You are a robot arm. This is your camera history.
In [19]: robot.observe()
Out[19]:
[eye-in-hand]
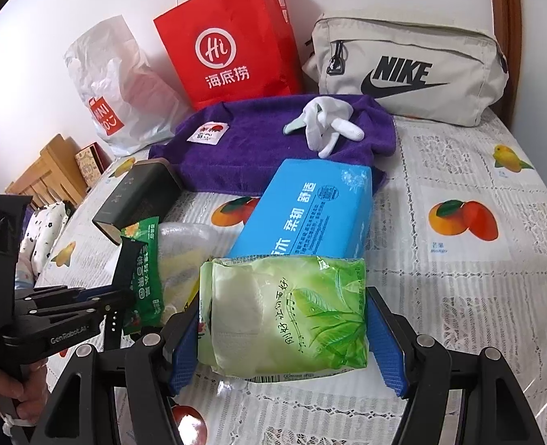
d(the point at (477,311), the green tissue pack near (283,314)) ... 17.2 centimetres
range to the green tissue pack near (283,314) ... 9.5 centimetres
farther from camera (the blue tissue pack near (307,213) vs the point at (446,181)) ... the point at (446,181)
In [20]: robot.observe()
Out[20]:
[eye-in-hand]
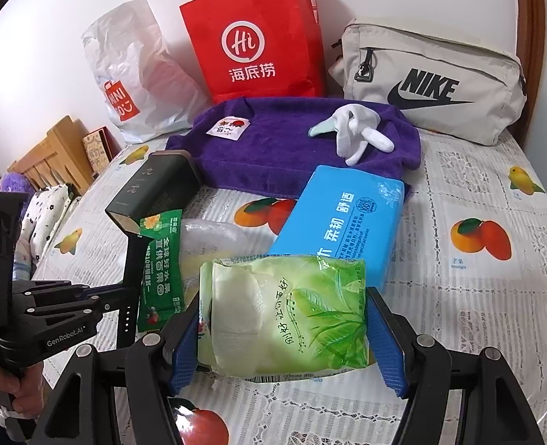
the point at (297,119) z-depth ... 41.2 centimetres
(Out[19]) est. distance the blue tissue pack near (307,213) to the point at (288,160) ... 7.8 centimetres
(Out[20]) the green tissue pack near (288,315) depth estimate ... 9.5 centimetres
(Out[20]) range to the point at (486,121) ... 26.3 centimetres
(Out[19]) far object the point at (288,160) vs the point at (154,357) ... the point at (288,160)
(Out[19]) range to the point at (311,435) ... 12.7 centimetres
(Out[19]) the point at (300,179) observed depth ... 21.0 centimetres
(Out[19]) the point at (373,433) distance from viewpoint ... 11.5 centimetres
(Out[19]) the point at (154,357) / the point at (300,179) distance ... 17.7 centimetres
